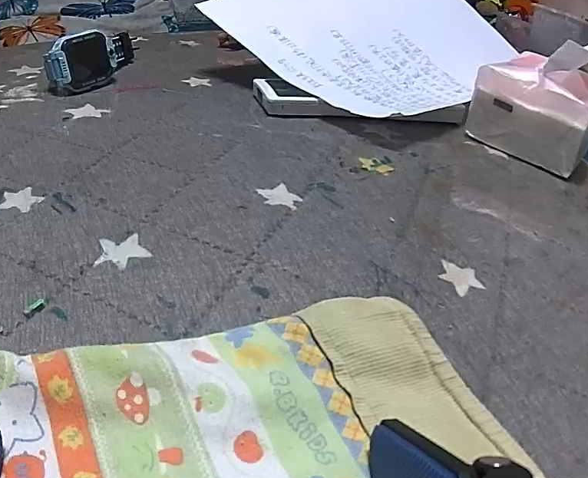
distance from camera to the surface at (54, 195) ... 26.1 cm
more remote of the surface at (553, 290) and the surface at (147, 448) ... the surface at (553, 290)
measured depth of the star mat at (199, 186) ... 28.4 cm
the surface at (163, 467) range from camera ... 14.2 cm
